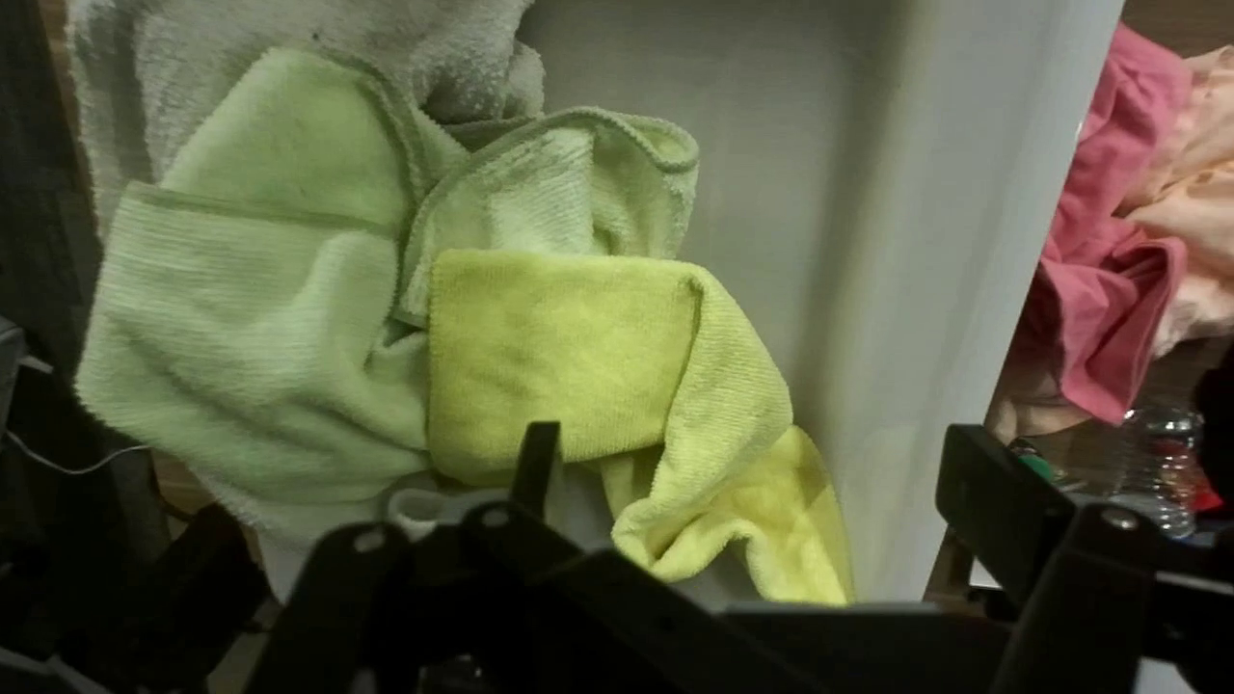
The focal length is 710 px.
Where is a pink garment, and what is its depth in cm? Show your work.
Location: (1107, 276)
Endpoints: (1067, 401), (1178, 58)
Apparent span = sqrt((1178 - 1067)^2 + (401 - 58)^2) = 361 px
True span: about 24.2 cm
Distance = focal length * true span / apparent span = 710 * 24.2 / 361 = 47.6 cm
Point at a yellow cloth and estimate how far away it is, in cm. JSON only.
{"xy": [605, 345], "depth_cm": 26.5}
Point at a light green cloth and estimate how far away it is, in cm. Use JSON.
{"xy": [254, 360], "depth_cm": 23.0}
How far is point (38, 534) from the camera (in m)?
1.886
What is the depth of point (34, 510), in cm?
185.2
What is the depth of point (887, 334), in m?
0.286
